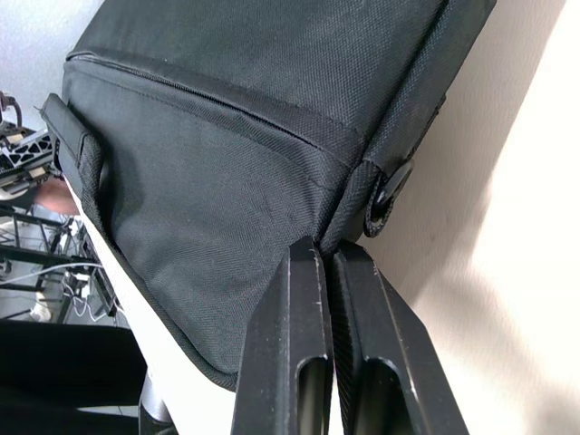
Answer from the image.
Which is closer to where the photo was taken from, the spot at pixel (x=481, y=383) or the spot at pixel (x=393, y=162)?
Between the spot at pixel (x=481, y=383) and the spot at pixel (x=393, y=162), the one closer to the camera is the spot at pixel (x=393, y=162).

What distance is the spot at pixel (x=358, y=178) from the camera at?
The image puts the spot at pixel (x=358, y=178) at a depth of 0.085 m.

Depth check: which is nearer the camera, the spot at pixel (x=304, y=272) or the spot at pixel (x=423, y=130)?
Of the spot at pixel (x=423, y=130) and the spot at pixel (x=304, y=272), the one nearer the lens is the spot at pixel (x=304, y=272).

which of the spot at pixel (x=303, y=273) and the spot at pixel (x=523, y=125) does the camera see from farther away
Of the spot at pixel (x=303, y=273) and the spot at pixel (x=523, y=125), the camera is farther from the spot at pixel (x=523, y=125).

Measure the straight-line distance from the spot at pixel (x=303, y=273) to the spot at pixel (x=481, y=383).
From the spot at pixel (x=303, y=273) to the spot at pixel (x=481, y=383) it is 0.080 m.

